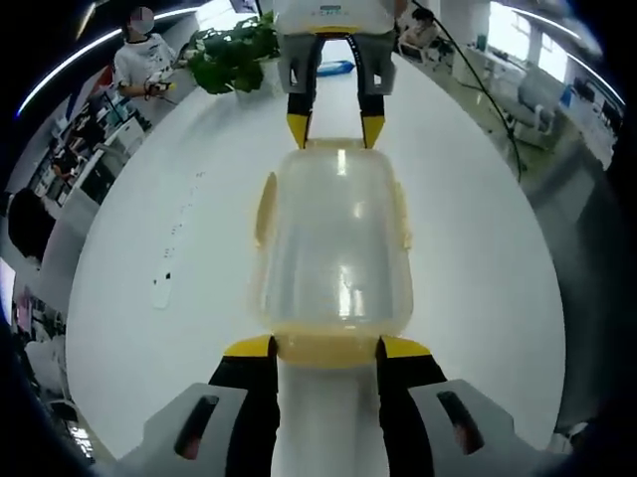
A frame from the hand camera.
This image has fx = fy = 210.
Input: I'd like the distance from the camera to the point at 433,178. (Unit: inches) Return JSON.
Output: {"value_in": 10.6}
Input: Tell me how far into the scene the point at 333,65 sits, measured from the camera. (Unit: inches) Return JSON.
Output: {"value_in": 20.8}
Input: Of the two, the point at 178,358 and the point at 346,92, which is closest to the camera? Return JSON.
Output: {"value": "point at 178,358"}
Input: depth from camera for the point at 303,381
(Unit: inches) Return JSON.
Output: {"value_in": 6.6}
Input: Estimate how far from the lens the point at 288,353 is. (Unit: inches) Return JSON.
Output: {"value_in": 4.2}
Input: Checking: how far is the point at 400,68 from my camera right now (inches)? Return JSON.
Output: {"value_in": 22.0}
